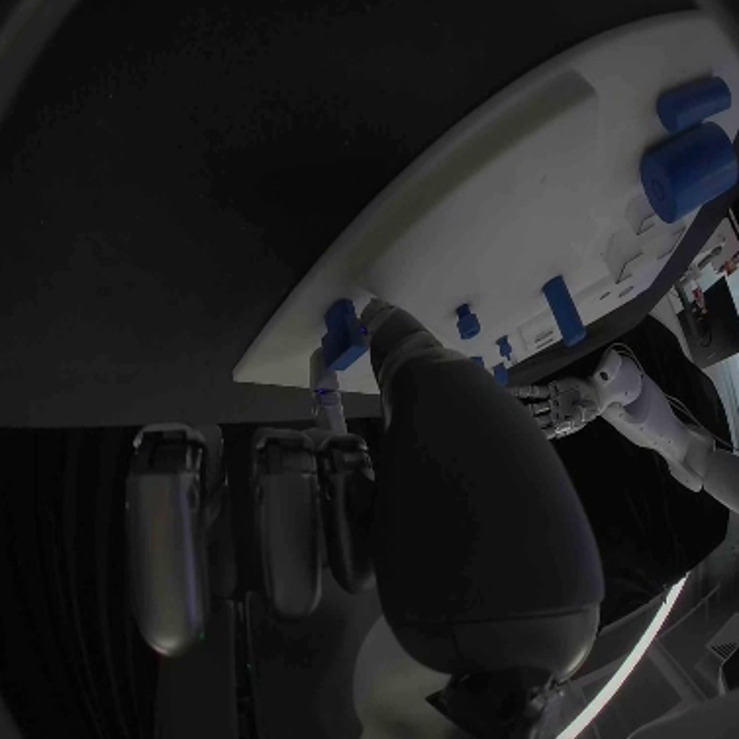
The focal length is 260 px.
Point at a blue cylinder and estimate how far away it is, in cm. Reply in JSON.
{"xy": [557, 295], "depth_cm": 14.6}
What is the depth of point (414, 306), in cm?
13.4
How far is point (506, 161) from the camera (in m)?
0.067
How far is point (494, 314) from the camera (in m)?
0.171
